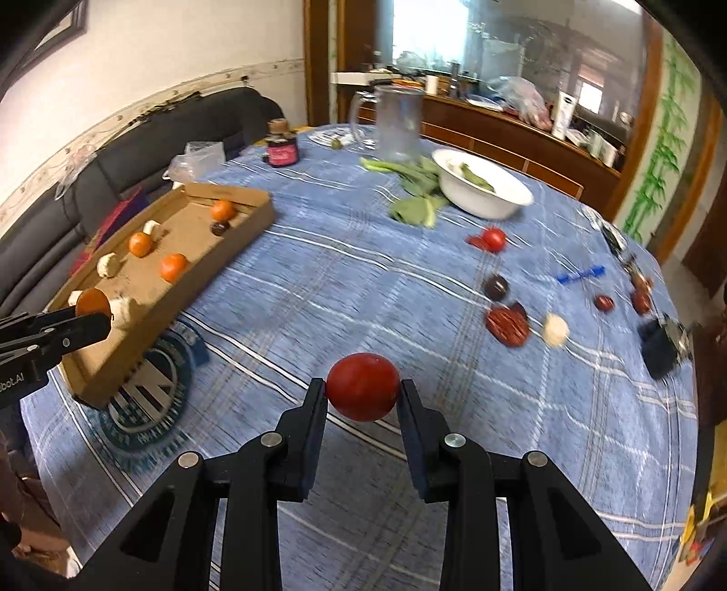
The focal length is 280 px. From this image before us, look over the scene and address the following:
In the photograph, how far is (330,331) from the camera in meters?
0.23

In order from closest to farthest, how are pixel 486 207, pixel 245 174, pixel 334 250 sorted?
pixel 334 250, pixel 486 207, pixel 245 174

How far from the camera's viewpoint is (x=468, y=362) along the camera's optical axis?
0.21 m

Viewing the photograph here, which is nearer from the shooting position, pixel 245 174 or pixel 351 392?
pixel 351 392

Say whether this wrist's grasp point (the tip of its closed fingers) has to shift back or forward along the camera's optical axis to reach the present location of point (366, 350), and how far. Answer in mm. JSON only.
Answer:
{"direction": "forward", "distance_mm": 86}

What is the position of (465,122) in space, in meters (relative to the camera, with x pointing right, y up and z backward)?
(0.354, 0.637, -0.721)

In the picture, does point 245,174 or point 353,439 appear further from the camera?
point 245,174

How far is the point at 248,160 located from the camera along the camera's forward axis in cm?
45.5

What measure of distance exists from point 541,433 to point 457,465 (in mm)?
161

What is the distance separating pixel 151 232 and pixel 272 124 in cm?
26.5

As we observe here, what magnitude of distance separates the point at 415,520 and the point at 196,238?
0.37 metres

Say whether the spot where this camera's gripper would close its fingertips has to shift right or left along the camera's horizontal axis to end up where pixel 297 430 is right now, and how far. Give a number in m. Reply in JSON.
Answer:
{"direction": "left", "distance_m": 0.021}

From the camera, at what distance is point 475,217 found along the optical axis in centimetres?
34.2

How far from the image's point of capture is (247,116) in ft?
3.26

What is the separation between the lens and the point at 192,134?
0.85 m

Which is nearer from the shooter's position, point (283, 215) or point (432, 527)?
point (432, 527)

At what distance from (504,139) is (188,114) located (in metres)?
1.25

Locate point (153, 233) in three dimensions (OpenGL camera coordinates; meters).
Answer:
(-0.280, 0.108, -0.292)

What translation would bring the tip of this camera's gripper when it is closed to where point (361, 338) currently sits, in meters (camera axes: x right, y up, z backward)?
(0.000, 0.016, -0.093)

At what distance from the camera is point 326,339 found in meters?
0.22

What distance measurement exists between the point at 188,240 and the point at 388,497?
1.165 ft

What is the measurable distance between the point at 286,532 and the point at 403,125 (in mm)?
508

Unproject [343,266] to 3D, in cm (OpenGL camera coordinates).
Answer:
(-1.6, 4.6, -27.3)

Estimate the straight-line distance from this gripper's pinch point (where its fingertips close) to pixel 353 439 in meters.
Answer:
0.07

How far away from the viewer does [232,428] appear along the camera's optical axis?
171mm

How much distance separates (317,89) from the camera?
113.5 centimetres

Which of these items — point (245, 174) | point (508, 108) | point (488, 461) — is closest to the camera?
point (488, 461)
